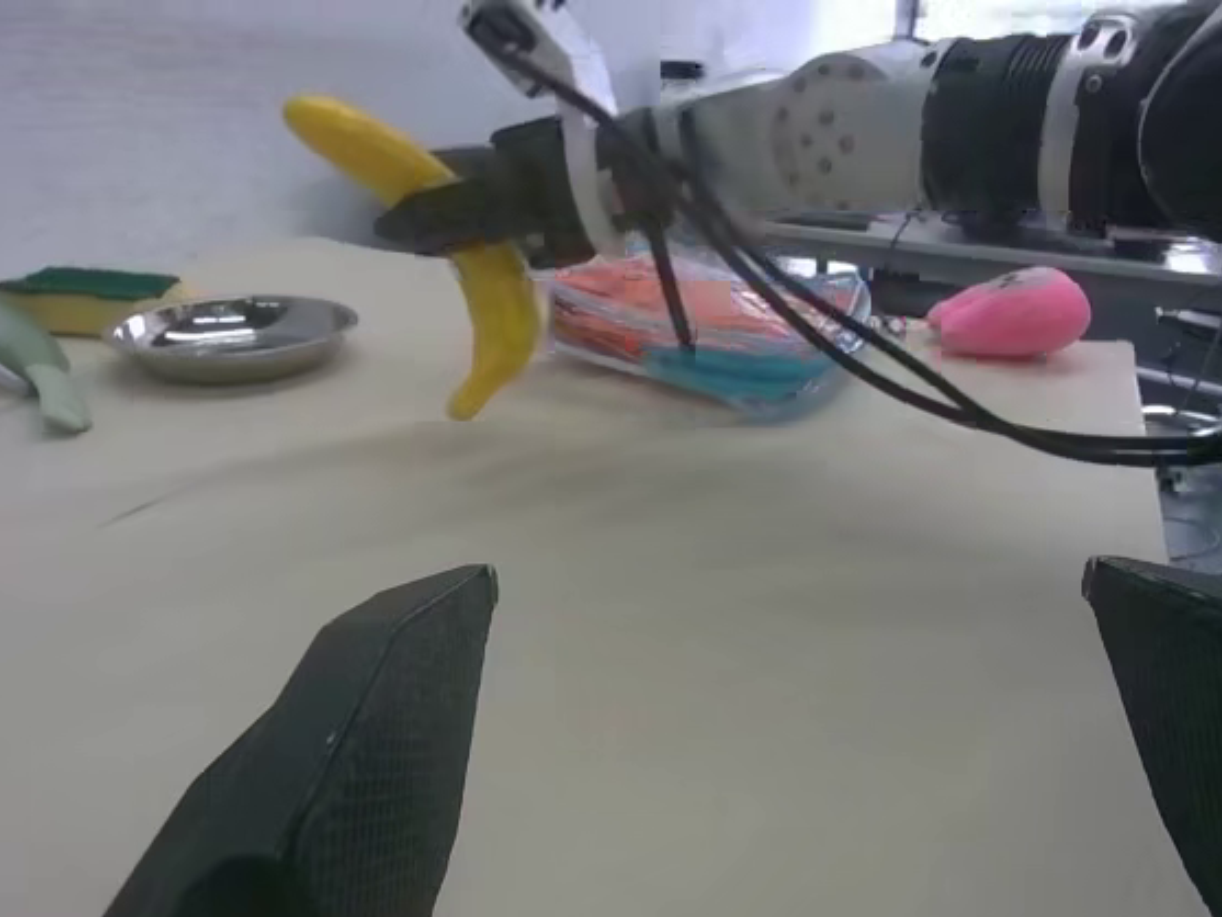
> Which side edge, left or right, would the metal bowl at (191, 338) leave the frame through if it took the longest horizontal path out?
right
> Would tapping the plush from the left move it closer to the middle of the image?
no
